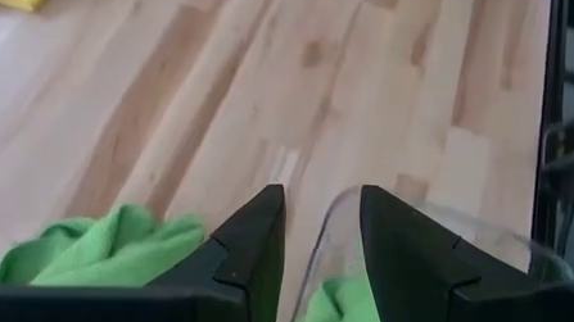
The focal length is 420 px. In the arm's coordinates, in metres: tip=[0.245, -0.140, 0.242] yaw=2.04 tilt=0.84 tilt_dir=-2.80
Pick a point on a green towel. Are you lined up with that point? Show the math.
Green towel: at (116, 250)
Going straight down, the gripper lands at: (258, 305)
Offset right in the picture ≈ -0.111 m
Offset up in the picture ≈ 0.035 m
Picture right, in the arm's axes = (cos(yaw), sin(yaw)) = (cos(2.04), sin(2.04)) = (-0.452, 0.892)
Picture up, in the arm's axes = (-sin(yaw), cos(yaw)) = (-0.892, -0.452)
Move = offset right * picture right + offset up * picture up = -0.111 * (-0.452, 0.892) + 0.035 * (-0.892, -0.452) = (0.019, -0.115) m
New position = tip + move = (0.245, -0.140) + (0.019, -0.115) = (0.264, -0.255) m
Distance to move = sqrt(0.019^2 + (-0.115)^2) = 0.117 m
Lined up (within 0.02 m)? 0.117 >= 0.02, so no
